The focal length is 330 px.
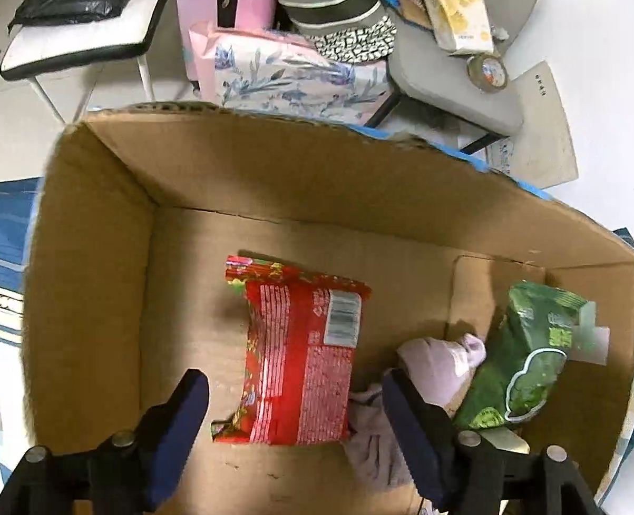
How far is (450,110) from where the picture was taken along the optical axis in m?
0.685

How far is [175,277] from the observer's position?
171mm

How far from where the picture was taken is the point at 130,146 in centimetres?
9.4

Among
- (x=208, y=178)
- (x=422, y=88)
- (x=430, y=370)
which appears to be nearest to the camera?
(x=208, y=178)

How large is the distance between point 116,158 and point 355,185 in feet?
0.318

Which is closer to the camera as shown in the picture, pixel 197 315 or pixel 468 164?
pixel 468 164

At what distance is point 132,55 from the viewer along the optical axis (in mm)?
512

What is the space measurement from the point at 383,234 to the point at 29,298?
0.191 meters

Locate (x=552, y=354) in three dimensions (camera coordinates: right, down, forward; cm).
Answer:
(16.2, 6.0, 17.0)

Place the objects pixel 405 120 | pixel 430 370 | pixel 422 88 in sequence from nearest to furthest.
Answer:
pixel 430 370
pixel 422 88
pixel 405 120

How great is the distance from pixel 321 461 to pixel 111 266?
17.5 centimetres

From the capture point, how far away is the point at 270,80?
0.702 meters

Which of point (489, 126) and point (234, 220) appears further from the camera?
point (489, 126)

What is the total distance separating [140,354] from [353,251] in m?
0.143

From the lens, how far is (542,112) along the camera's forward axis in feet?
2.164

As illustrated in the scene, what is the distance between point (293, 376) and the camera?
157mm

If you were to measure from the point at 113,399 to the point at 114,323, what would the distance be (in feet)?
0.125

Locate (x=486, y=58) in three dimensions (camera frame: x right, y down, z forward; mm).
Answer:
(443, -521, 634)

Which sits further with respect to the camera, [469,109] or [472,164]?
[469,109]

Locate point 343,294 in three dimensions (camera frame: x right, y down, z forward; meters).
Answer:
(0.014, 0.019, 0.170)

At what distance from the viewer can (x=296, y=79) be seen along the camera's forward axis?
0.700 metres

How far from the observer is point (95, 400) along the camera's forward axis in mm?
102

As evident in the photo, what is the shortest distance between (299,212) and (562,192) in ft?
2.543
